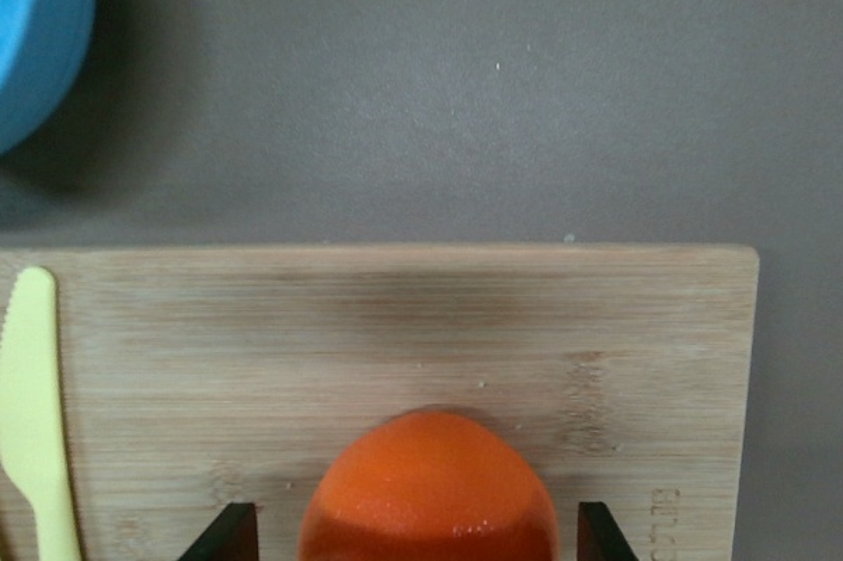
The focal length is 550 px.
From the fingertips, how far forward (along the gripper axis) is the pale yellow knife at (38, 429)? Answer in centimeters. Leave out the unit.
1.5
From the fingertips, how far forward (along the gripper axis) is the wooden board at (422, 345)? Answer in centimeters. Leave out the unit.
1.6
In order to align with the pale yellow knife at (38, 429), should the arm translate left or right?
left
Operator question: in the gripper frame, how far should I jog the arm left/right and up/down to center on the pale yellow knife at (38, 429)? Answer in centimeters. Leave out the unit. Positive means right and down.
-12.6, -2.1
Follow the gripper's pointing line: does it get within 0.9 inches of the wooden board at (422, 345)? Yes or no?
no
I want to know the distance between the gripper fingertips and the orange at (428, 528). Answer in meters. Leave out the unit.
0.030
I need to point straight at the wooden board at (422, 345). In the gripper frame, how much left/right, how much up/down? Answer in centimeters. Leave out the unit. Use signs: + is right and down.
0.1, -4.9
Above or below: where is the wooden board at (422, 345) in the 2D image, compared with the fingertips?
above
